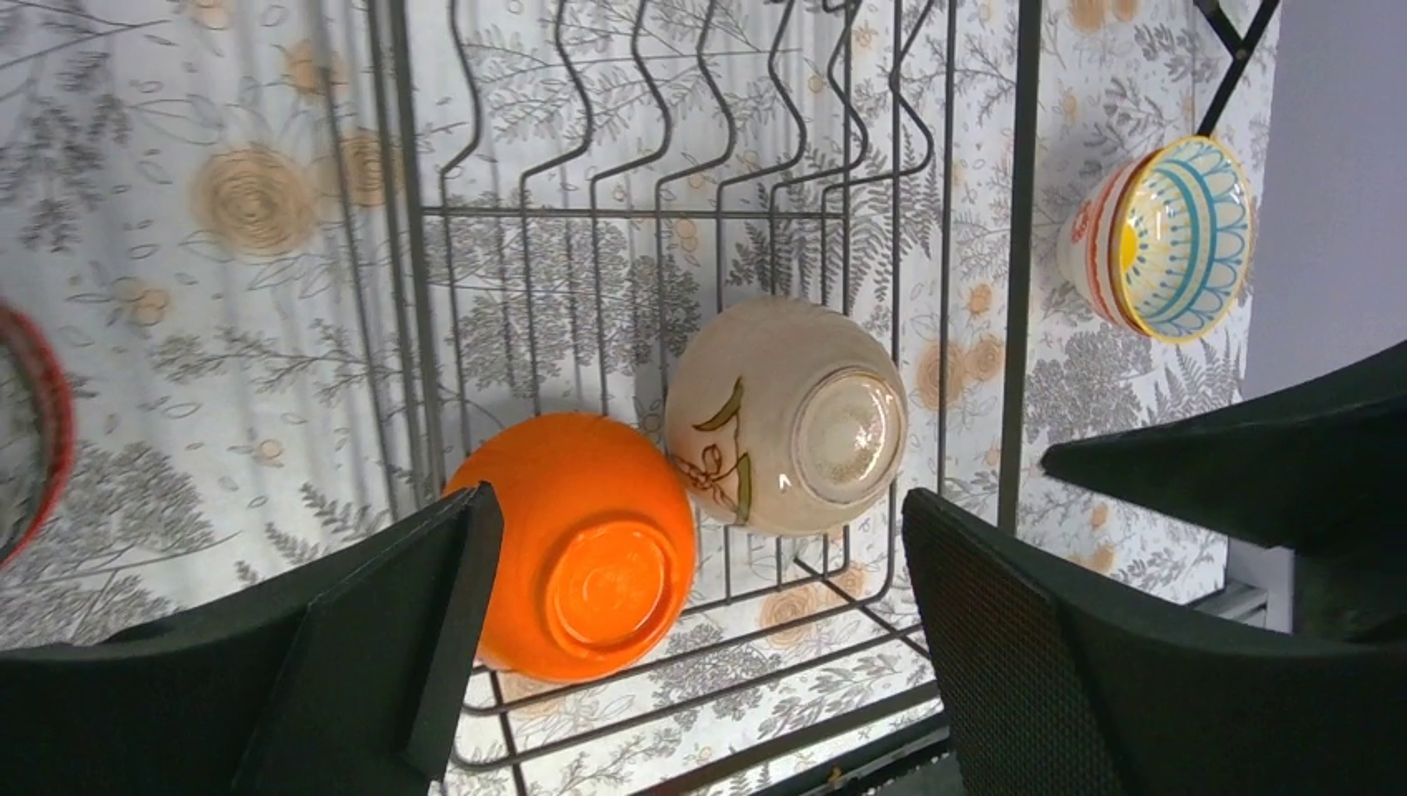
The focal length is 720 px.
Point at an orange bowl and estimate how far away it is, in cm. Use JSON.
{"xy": [593, 579], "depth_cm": 26.2}
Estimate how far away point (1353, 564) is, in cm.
19.7
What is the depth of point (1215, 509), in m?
0.224
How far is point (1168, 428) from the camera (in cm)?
21.5
